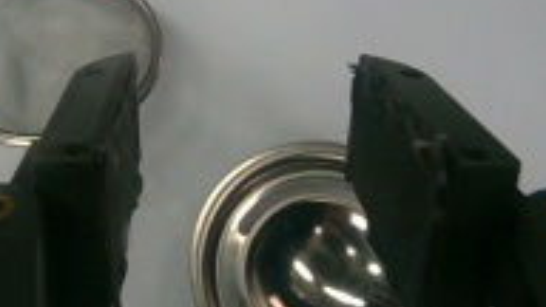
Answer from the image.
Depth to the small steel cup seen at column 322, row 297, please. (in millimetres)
170 mm.

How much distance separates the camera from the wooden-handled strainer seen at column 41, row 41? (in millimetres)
193 mm.

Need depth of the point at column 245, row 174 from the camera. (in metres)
0.179 m.

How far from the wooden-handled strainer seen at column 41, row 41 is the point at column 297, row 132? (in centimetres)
8.9 cm.

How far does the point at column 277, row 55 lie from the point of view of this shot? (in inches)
8.3 in.

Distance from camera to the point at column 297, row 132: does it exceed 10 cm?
Yes.

